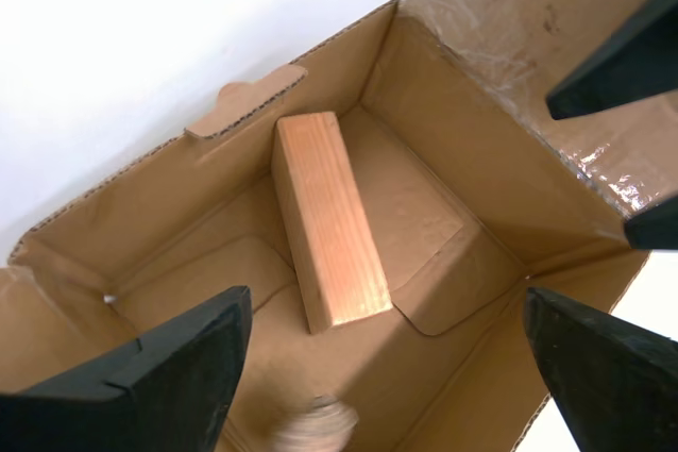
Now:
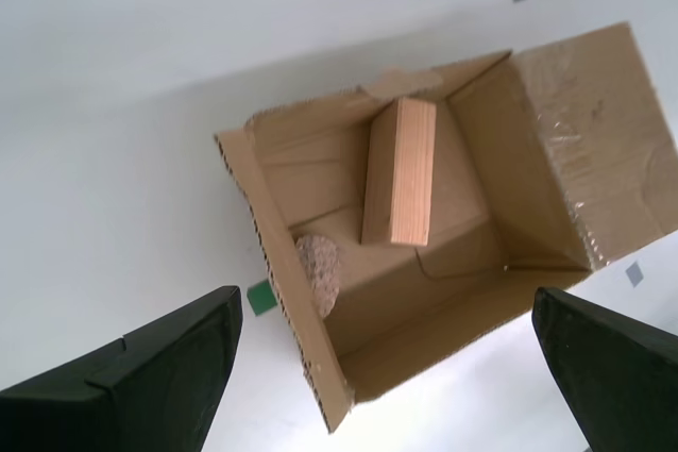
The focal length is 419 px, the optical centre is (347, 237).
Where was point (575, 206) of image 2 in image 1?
[583, 164]
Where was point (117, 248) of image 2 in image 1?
out of view
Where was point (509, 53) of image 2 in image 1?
[396, 3]
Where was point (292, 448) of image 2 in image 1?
out of view
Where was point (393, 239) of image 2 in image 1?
[337, 321]
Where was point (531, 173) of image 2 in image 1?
[501, 146]
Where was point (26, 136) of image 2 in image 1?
out of view
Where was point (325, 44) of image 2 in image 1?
[180, 99]
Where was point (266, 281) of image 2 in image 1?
hidden
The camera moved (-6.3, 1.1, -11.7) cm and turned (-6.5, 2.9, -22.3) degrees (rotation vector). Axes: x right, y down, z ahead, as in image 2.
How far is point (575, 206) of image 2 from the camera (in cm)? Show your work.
Match in image 1: (583, 164)
Lens distortion: small
Without the rotation = (583, 164) rotated by (6.5, -2.9, 22.3) degrees = (578, 209)
Disparity in x = 578 - 575 = 3 px, too small to triangulate
Estimated depth ≈ 34.3 cm
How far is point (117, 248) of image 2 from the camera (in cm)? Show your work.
Match in image 1: out of view, so can't triangulate
Estimated depth ≈ 33.1 cm
